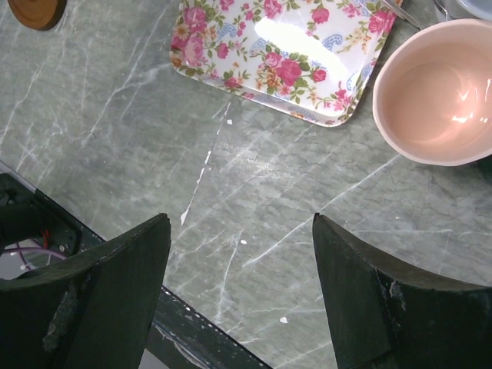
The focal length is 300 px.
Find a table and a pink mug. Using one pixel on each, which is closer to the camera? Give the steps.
Table: at (115, 131), depth ≈ 41.2 cm
Pink mug: at (433, 92), depth ≈ 25.7 cm
Depths: 25.7 < 41.2
Closer: pink mug
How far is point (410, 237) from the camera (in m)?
0.291
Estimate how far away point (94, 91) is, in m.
0.414
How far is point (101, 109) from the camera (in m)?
0.414
